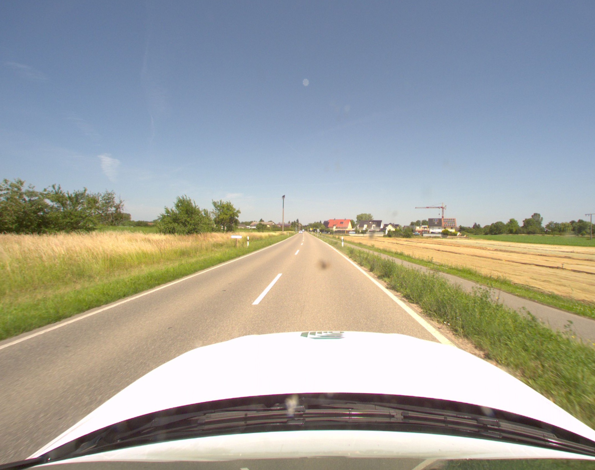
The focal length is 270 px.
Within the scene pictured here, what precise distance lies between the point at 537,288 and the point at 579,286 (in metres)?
2.29

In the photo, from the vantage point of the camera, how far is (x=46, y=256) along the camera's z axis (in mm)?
10227

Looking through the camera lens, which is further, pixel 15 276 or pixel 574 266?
pixel 574 266

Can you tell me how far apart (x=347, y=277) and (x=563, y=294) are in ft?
29.0

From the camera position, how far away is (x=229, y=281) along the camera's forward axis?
838cm

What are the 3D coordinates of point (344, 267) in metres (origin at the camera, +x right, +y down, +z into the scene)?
(1.99, 1.33, 11.18)

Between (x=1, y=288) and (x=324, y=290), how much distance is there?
8.49 metres

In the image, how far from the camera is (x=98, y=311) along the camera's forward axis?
5.65 m

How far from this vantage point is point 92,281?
30.7ft

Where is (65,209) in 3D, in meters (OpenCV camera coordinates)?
(-17.46, -1.93, 21.78)

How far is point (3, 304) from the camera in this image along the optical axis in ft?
21.1

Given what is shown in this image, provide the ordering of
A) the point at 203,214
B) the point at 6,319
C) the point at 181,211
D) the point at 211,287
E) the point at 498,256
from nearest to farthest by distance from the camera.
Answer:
1. the point at 6,319
2. the point at 211,287
3. the point at 498,256
4. the point at 181,211
5. the point at 203,214

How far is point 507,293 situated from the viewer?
853 centimetres

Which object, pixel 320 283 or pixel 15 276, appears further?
pixel 15 276

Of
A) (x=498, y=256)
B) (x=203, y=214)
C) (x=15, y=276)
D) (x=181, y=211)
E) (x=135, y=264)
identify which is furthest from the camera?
(x=203, y=214)

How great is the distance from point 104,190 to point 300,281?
227ft

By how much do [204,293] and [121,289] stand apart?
6.51 feet

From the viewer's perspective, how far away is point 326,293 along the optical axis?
21.7 ft

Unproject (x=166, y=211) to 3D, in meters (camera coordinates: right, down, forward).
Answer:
(-15.95, -2.85, 34.29)

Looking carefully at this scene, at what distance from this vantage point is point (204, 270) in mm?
11164

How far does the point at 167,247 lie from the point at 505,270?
67.9 ft

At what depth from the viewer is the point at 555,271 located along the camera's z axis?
1602 cm

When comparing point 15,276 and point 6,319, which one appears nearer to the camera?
point 6,319
